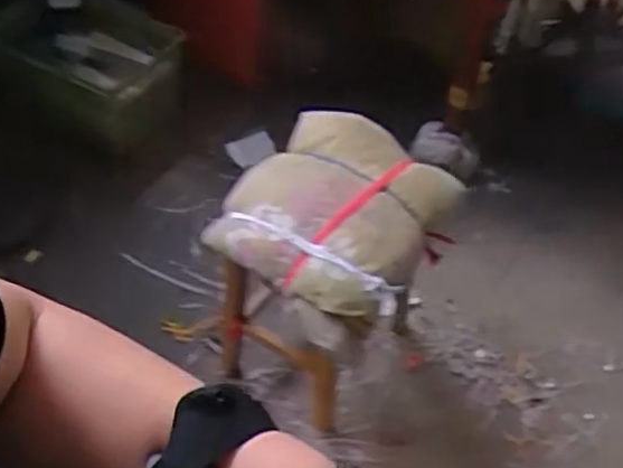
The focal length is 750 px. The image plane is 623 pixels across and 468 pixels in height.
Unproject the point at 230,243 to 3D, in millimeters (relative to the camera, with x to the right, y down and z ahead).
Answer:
(-137, 18, 1294)

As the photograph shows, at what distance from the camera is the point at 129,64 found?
235.3 cm

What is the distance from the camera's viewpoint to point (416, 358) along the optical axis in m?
1.712

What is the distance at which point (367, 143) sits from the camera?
54.49 inches

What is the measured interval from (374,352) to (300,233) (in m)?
0.548

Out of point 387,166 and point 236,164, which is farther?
point 236,164

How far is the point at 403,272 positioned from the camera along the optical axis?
1.261 metres

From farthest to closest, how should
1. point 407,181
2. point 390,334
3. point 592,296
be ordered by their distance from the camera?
1. point 592,296
2. point 390,334
3. point 407,181

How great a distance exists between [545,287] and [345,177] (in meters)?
0.907

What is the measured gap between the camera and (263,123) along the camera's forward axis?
7.458 ft

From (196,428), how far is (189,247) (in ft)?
5.320

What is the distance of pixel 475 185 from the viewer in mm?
2090

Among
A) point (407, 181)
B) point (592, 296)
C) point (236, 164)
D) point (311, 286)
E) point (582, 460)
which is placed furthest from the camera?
point (236, 164)

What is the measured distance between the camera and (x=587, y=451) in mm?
1556

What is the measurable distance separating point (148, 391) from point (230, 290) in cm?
146.2

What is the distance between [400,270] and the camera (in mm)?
1258

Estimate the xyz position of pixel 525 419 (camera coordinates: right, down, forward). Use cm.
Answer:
(47.1, 40.7, 158.6)

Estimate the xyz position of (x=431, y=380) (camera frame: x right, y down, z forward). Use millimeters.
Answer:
(276, 337, 1681)

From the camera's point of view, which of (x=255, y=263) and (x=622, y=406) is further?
(x=622, y=406)

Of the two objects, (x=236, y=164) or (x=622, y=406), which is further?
(x=236, y=164)

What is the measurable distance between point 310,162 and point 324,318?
0.347 meters

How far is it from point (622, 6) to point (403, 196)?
73.4cm

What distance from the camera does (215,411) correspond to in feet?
1.157
